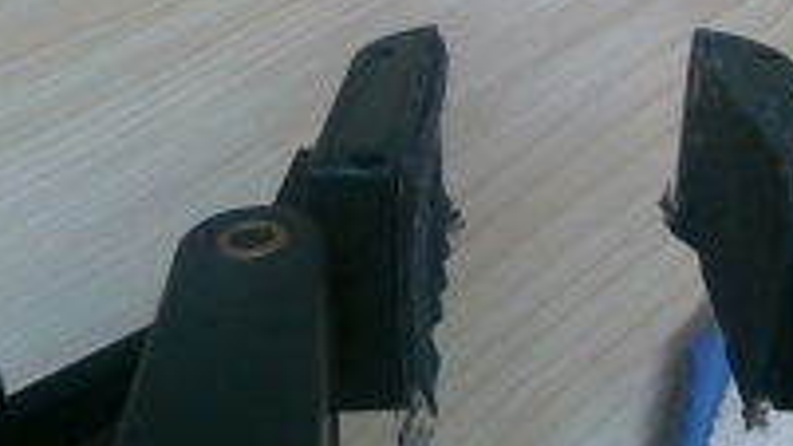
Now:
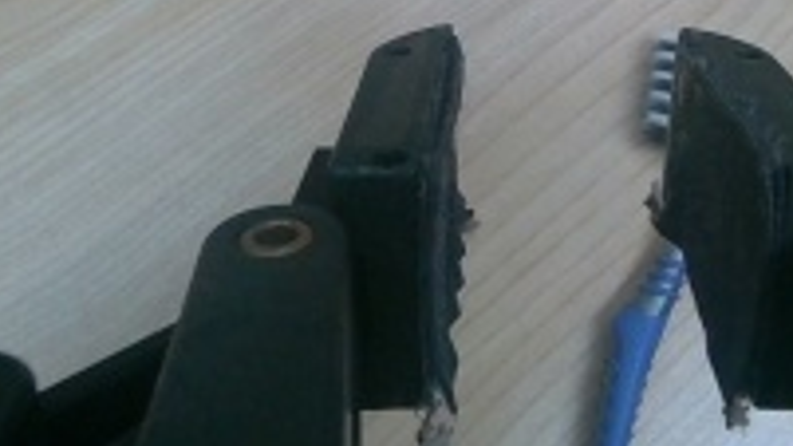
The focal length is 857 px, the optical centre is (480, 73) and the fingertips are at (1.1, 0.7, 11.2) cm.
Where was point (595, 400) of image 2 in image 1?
[665, 427]
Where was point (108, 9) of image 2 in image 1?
[200, 1]
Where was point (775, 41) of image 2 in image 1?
out of view
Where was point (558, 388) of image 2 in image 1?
[625, 413]
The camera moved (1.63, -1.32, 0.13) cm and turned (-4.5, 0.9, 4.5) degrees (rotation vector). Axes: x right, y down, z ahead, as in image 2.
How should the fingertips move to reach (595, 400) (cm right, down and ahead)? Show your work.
In image 1: (665, 427)
Lens distortion: small
Corrected for the turn = (665, 427) rotated by (4.5, -0.9, -4.5) degrees = (670, 335)
Parallax in x = 670 − 595 = 75 px
Pixels from centre = 670 − 480 = 190 px
Depth = (focal length × move right − pixels from centre × move ahead) ÷ parallax = (857 × 1.63 − 190 × 0.13) ÷ 75 = (1396.91 − 24.7) ÷ 75 = 1372.21 ÷ 75 = 18.3 cm
Right of the camera = (x − centre x) × depth ÷ focal length = (595 − 480) × 18.3 ÷ 857 = 2.5 cm
Down from the camera = (y − centre y) × depth ÷ focal length = (400 − 73) × 18.3 ÷ 857 = 7.0 cm
Offset = (right, down, depth) − fingertips = (2.5, 7.0, 18.3) − (1.1, 0.7, 11.2) = (1.4, 6.3, 7.1) cm
Would the fingertips close on that exact spot? no
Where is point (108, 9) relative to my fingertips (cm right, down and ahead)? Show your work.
In image 1: (200, 1)
Lens distortion: small
Corrected for the turn = (200, 1) rotated by (4.5, -0.9, -4.5) degrees = (175, -45)
Parallax in x = 175 − 108 = 67 px
Pixels from centre = 175 − 480 = -305 px
Depth = (focal length × move right − pixels from centre × move ahead) ÷ parallax = (857 × 1.63 − (-305) × 0.13) ÷ 67 = (1396.91 − (-39.65)) ÷ 67 = 1436.56 ÷ 67 = 21.4 cm
Right of the camera = (x − centre x) × depth ÷ focal length = (108 − 480) × 21.4 ÷ 857 = -9.3 cm
Down from the camera = (y − centre y) × depth ÷ focal length = (9 − 73) × 21.4 ÷ 857 = -1.6 cm
Offset = (right, down, depth) − fingertips = (-9.3, -1.6, 21.4) − (1.1, 0.7, 11.2) = (-10.4, -2.3, 10.2) cm
Would the fingertips close on that exact spot? no
